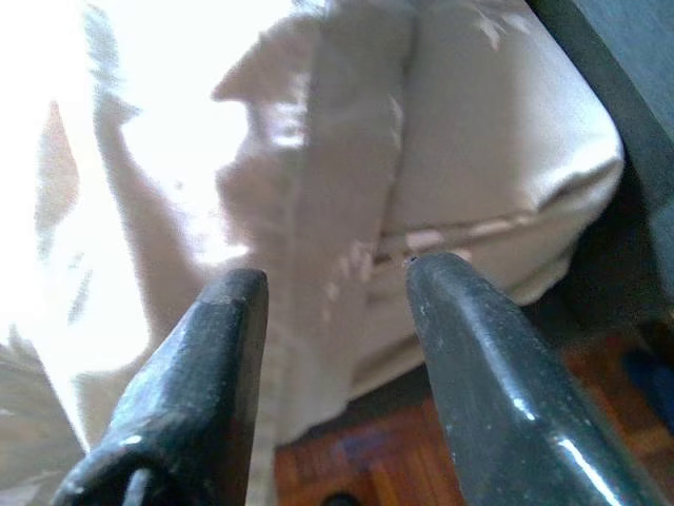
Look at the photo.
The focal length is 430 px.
Looking at this photo, what's the depth of the surface at (x=597, y=221)? Approximately 0.296 meters.
Looking at this photo, what's the depth of the surface at (x=96, y=345)? Approximately 0.131 meters.
Looking at this photo, what's the depth of the surface at (x=35, y=317)? Approximately 0.139 meters.
Looking at this photo, what's the depth of the surface at (x=172, y=42)? Approximately 0.168 meters.
Looking at this photo, what's the depth of the surface at (x=526, y=325)? Approximately 0.066 meters.
Looking at this photo, what's the depth of the surface at (x=290, y=76)? Approximately 0.165 meters.
